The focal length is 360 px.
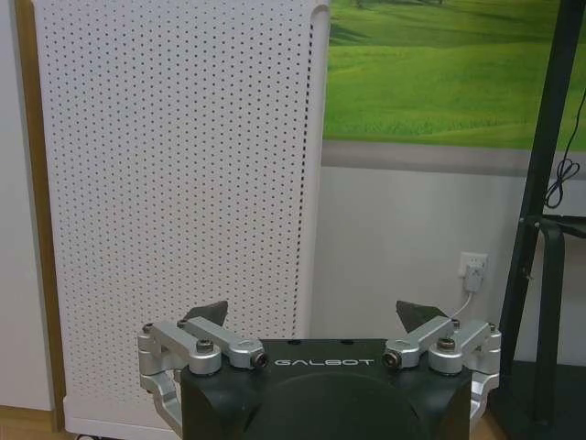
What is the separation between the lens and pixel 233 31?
64.0 centimetres

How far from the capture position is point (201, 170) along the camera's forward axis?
0.698 m

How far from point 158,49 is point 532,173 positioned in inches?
39.48

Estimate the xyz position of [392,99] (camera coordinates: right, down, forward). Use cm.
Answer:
(30.8, -39.7, 113.0)

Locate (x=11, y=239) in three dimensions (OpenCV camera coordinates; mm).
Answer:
(-639, 31, 806)

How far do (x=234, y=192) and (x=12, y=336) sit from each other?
67.3cm

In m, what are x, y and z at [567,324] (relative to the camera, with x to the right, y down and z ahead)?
(0.921, 0.335, 1.207)

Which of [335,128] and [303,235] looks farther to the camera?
[335,128]

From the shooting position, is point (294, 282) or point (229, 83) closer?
point (229, 83)

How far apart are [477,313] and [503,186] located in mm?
442

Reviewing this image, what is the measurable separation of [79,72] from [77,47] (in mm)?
46

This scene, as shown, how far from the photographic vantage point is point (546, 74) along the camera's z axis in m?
0.967

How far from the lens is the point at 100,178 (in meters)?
0.723

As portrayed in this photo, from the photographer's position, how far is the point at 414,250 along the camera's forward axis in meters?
1.220

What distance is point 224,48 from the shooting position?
64.8 centimetres

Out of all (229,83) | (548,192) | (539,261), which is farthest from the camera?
(539,261)

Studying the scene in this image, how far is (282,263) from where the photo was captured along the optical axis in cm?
72.0

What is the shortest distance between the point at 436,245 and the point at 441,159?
0.285 metres

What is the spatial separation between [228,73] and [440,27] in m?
0.768

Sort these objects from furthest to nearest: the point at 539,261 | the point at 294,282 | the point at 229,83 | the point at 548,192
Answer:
the point at 539,261 → the point at 548,192 → the point at 294,282 → the point at 229,83

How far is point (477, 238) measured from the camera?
1188mm

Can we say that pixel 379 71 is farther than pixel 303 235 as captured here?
Yes

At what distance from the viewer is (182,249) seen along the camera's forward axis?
73.5 cm
